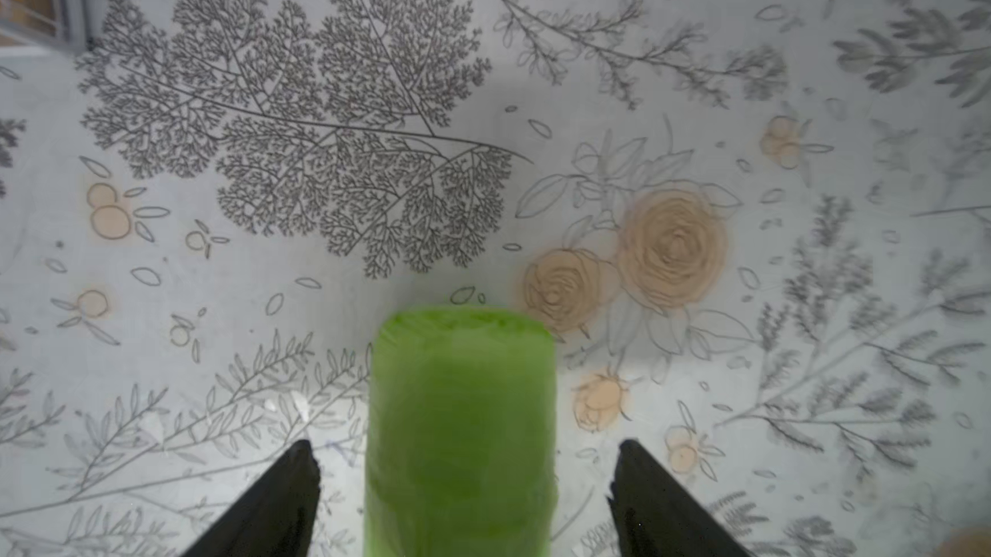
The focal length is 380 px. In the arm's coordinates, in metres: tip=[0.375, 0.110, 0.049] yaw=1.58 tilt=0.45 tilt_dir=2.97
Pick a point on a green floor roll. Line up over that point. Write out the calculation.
Green floor roll: pixel (459, 374)
Where the gripper would land: (467, 461)
Error right in the image ~ -0.004 m
Error up in the image ~ 0.024 m
Image right, in the arm's axes = (cos(yaw), sin(yaw)) = (cos(1.58), sin(1.58)) = (-0.009, 1.000)
Image up, in the arm's axes = (-sin(yaw), cos(yaw)) = (-1.000, -0.009)
Move = error right * image right + error up * image up = -0.004 * (-0.009, 1.000) + 0.024 * (-1.000, -0.009) = (-0.024, -0.004) m
Goal = tip + move = (0.375, 0.110) + (-0.024, -0.004) = (0.351, 0.106) m
Distance to move = sqrt((-0.024)**2 + (-0.004)**2) = 0.024 m
Already lined up (within 0.02 m)? 0.024 >= 0.02, so no
